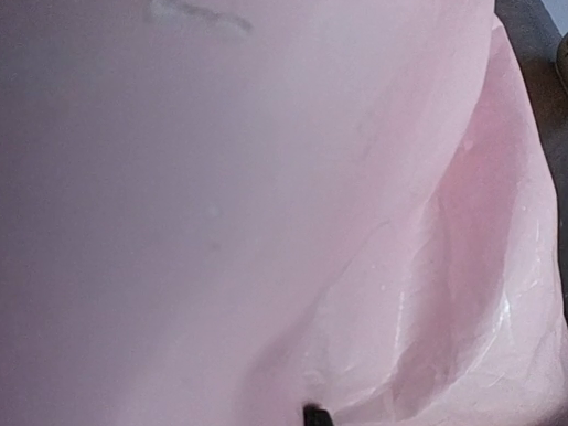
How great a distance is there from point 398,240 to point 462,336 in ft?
0.13

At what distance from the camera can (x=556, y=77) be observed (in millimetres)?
323

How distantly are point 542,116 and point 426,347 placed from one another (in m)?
0.26

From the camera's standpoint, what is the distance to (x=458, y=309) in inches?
4.54

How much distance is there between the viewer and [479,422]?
11.4 cm

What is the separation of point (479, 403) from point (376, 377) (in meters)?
0.05

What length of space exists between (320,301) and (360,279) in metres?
0.01

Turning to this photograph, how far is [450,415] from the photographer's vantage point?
0.11 metres

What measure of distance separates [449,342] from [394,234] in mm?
41

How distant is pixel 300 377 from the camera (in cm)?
9.4

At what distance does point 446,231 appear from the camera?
0.13 m

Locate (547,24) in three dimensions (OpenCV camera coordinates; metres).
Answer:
(0.371, -0.277, 0.392)

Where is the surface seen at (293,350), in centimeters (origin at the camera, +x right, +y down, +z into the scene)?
(0.3, 3.7, 9.6)

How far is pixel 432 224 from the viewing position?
5.08 inches

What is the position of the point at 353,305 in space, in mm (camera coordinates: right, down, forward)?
(21, 27, 106)

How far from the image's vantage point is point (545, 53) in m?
0.33

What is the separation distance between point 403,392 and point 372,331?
0.076 feet

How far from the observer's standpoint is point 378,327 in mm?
107
